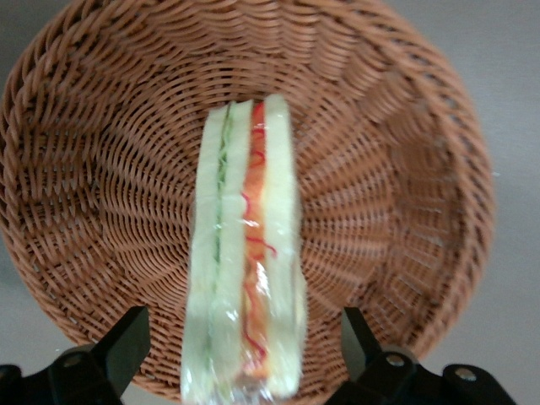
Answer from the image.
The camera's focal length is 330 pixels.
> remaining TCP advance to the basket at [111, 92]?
~5.9 centimetres
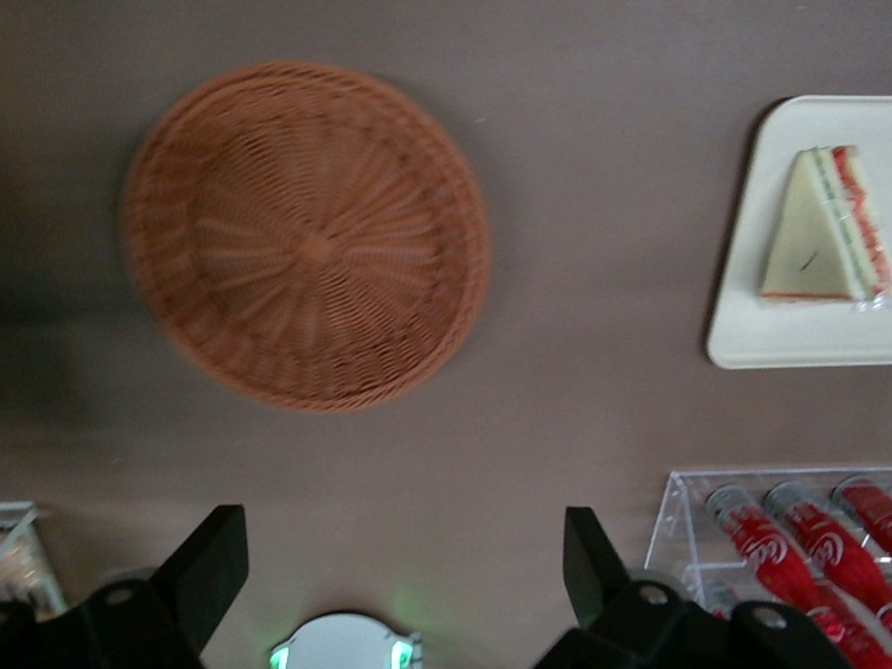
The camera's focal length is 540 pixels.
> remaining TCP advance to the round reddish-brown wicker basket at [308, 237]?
~33.2 centimetres
